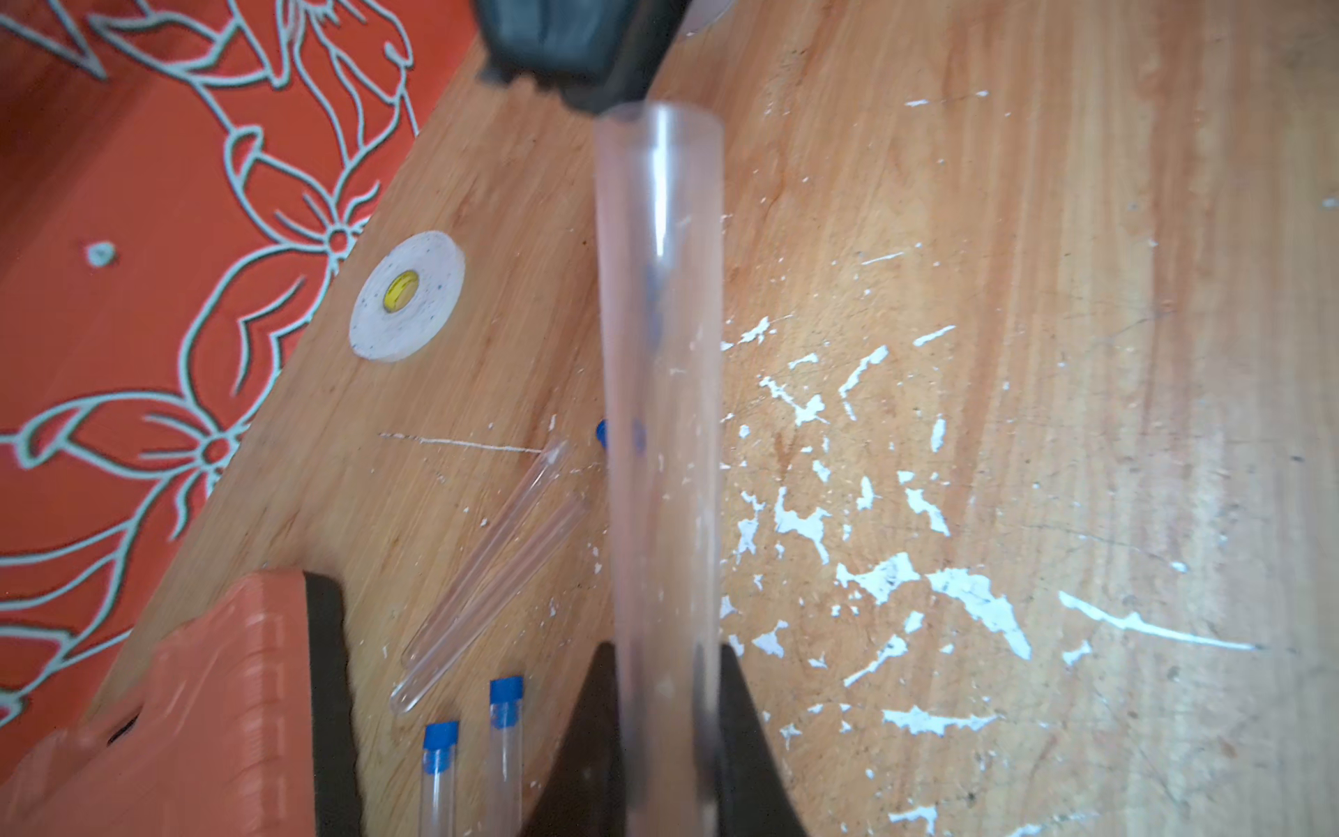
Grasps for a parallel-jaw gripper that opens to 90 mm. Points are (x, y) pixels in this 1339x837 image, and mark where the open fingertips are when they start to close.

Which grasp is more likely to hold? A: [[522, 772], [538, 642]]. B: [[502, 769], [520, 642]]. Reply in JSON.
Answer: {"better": "B", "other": "slips"}

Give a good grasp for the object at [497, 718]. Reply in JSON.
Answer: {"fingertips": [[486, 702], [538, 704]]}

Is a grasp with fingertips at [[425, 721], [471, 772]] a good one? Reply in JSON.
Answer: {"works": true}

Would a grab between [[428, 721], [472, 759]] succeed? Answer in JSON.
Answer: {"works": true}

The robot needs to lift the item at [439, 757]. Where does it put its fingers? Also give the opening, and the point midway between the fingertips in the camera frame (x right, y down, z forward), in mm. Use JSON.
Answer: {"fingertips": [[421, 732], [471, 773]], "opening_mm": 41, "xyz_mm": [-121, 169, 243]}

